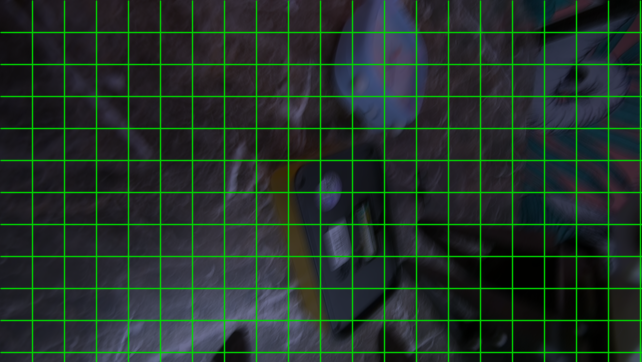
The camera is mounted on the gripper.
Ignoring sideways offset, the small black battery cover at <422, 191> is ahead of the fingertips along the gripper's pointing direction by 9.1 in.
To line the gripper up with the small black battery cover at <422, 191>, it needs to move 6.0 in to the right.
